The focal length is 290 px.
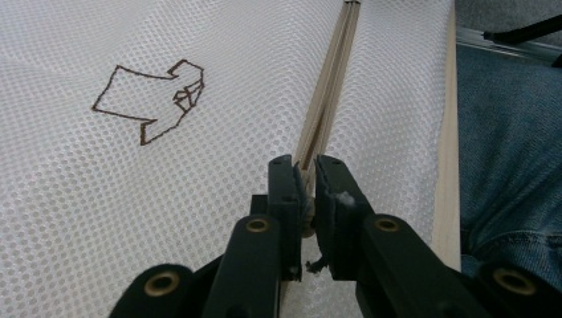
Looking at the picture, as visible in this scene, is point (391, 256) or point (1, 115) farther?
point (1, 115)

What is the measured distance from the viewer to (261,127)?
0.541ft

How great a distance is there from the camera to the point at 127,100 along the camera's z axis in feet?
0.574

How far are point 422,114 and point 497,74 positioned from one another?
136 millimetres

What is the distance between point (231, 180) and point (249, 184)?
11 millimetres

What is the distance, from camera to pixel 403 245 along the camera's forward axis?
0.063 metres

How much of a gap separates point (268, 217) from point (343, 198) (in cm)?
2.1

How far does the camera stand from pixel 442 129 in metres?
0.180

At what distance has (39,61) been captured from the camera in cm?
18.3

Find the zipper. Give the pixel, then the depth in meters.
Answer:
[332, 86], 0.176 meters

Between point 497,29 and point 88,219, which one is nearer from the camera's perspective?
point 88,219

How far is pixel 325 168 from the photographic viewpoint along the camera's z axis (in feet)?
0.310

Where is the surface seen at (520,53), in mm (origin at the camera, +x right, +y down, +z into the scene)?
(880, -389, 1051)

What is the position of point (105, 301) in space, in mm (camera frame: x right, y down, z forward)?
(-72, 58, 116)

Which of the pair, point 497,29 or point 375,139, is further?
point 497,29

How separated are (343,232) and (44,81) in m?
0.203

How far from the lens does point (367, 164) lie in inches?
6.08

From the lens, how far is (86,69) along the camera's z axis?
183mm
